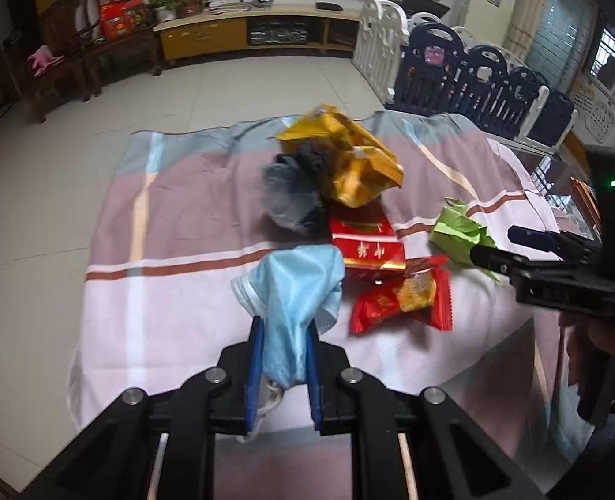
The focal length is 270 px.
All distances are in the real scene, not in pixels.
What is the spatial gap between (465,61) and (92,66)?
247.3 cm

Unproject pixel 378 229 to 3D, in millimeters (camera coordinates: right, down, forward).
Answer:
(58, -16, 214)

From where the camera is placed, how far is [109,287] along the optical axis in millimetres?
203

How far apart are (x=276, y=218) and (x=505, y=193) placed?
32.6 centimetres

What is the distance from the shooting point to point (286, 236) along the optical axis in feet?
0.821

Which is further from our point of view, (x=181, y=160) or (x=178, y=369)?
(x=181, y=160)

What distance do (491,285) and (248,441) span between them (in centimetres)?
27.2

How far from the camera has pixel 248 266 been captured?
23.3 cm

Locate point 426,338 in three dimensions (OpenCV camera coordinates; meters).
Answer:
(0.105, 0.075, 0.212)

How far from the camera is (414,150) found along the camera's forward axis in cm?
33.4

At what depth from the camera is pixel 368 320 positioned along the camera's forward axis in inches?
7.83

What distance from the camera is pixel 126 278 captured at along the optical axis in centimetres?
21.1

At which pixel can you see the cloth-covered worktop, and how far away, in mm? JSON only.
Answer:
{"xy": [169, 289], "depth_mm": 213}

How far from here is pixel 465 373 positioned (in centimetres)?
19.4

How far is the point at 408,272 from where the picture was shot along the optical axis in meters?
0.204

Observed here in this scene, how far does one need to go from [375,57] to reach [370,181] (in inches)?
64.82

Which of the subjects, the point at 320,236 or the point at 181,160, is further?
the point at 181,160

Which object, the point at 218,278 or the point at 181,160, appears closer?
the point at 218,278
